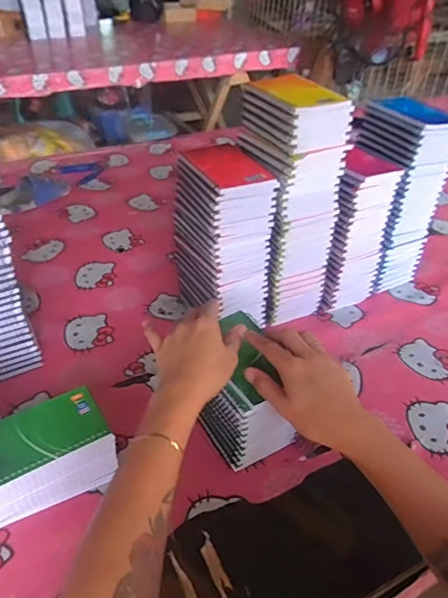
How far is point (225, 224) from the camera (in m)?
0.652
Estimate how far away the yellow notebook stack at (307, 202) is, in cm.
71.5
